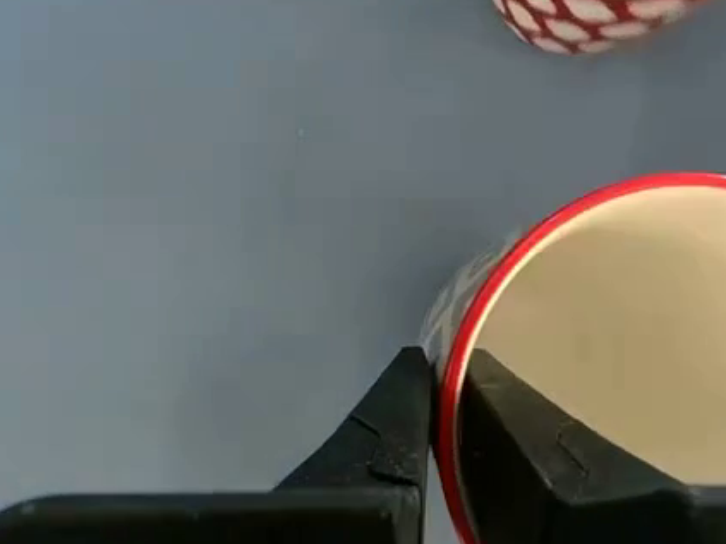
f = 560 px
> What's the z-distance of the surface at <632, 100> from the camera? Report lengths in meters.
0.225
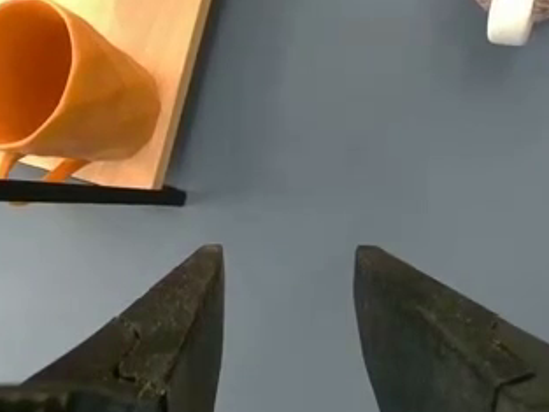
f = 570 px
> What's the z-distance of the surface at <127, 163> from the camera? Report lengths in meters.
0.379
